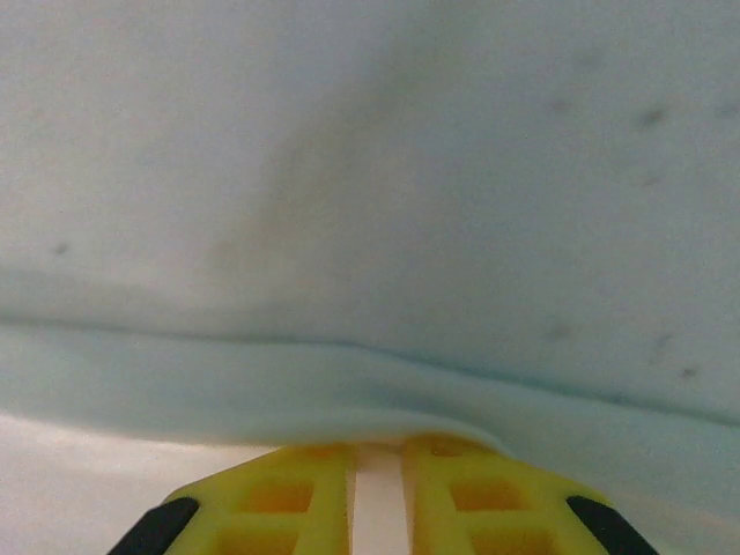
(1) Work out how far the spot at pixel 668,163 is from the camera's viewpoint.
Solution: roughly 7.0 cm
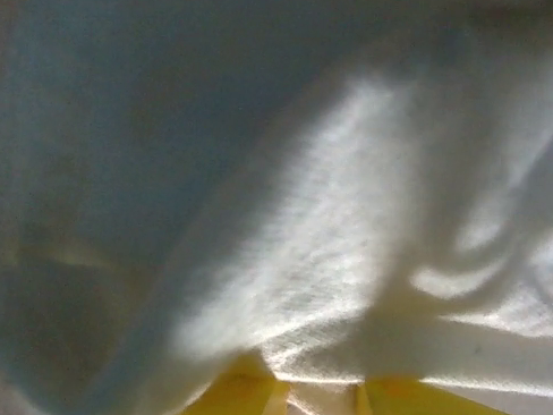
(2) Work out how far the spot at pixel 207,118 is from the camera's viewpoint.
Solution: roughly 7.0 cm
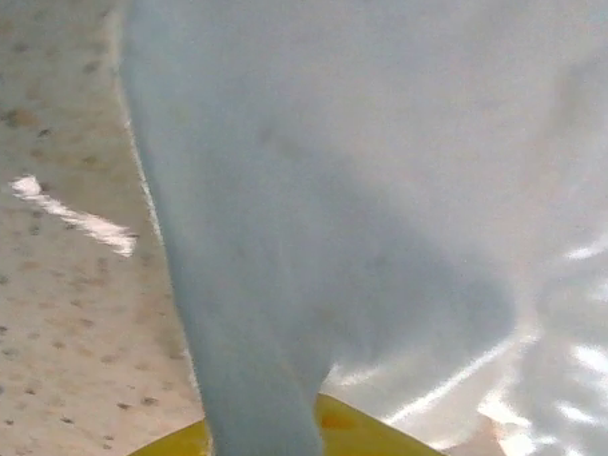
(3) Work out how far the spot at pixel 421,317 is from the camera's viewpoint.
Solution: roughly 16.3 cm
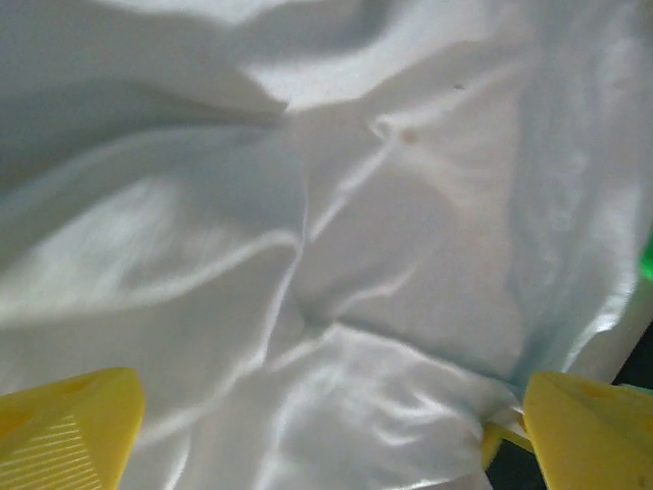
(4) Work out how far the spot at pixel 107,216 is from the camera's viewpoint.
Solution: roughly 11.6 cm
